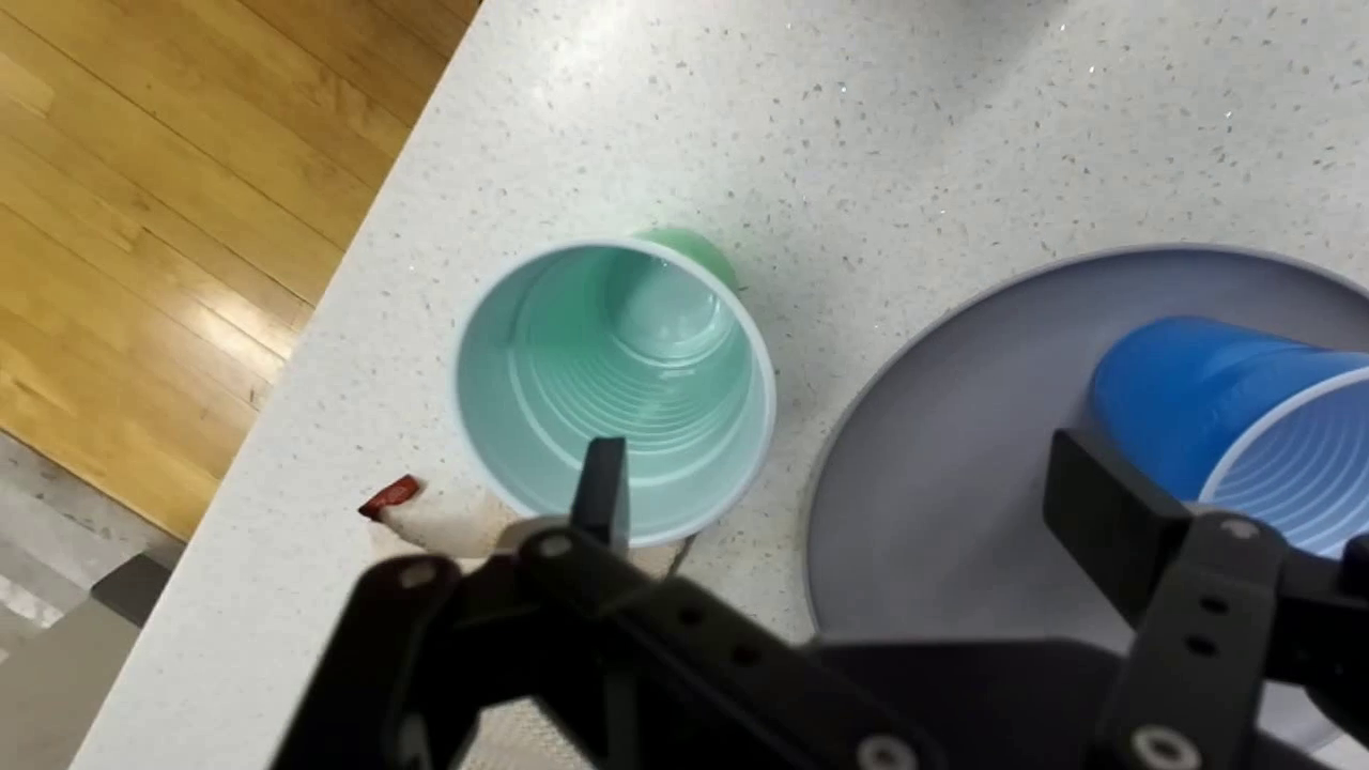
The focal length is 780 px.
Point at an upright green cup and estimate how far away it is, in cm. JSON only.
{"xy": [632, 342], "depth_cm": 33.2}
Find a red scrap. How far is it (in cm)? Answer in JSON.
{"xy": [389, 496], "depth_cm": 36.2}
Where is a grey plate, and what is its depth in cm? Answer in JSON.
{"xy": [941, 512], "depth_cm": 34.2}
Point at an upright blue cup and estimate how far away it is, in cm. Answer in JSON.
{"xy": [1188, 405], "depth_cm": 23.2}
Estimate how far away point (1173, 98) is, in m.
0.28
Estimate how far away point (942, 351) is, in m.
0.31
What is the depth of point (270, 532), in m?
0.39
